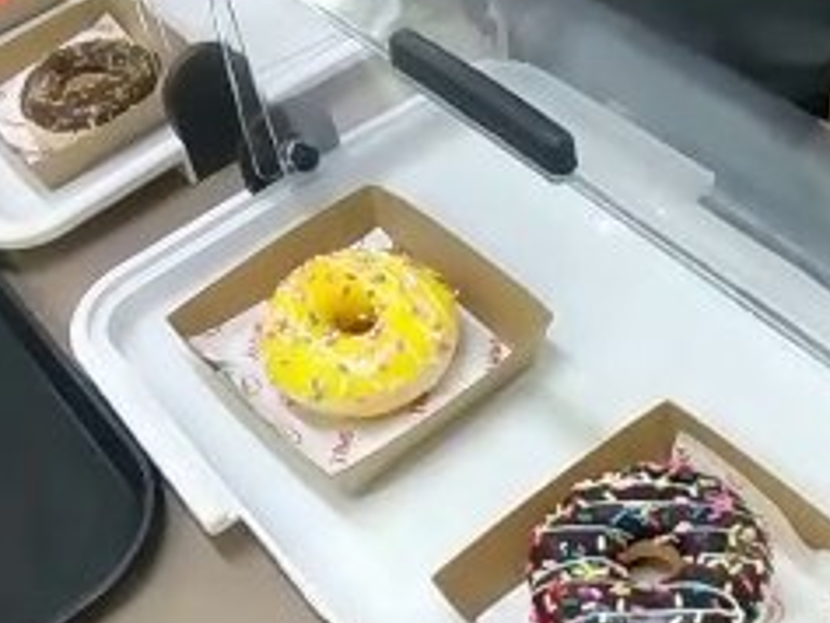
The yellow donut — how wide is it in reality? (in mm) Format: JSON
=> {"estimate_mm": 91}
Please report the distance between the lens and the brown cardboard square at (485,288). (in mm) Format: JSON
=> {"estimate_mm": 592}
